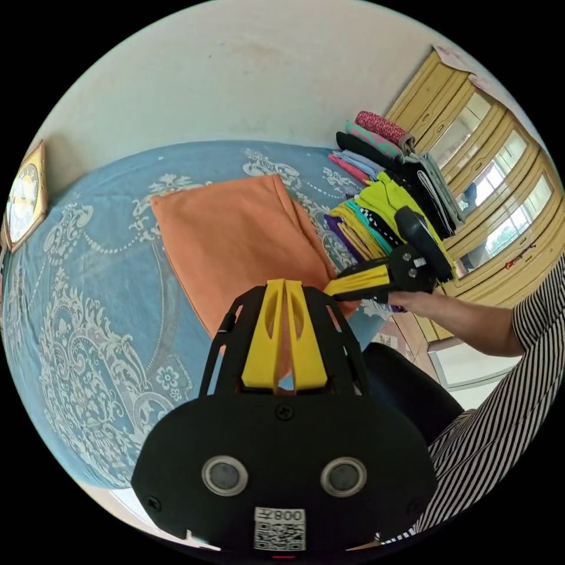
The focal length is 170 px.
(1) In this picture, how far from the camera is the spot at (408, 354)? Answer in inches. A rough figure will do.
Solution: 46 in
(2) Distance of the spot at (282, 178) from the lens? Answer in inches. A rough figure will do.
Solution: 21 in
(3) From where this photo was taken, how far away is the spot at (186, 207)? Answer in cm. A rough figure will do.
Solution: 27 cm
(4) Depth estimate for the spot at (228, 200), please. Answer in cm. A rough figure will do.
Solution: 31 cm
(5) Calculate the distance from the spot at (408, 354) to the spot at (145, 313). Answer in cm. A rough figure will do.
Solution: 174 cm
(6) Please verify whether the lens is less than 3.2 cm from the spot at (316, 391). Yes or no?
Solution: No
